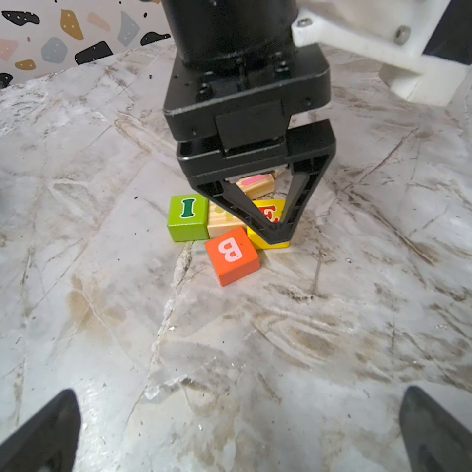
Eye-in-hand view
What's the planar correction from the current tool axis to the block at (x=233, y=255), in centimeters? You'd move 0.7 centimeters left and 3.2 centimeters down.
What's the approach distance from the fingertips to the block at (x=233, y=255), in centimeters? The block at (x=233, y=255) is 12.5 centimeters ahead.
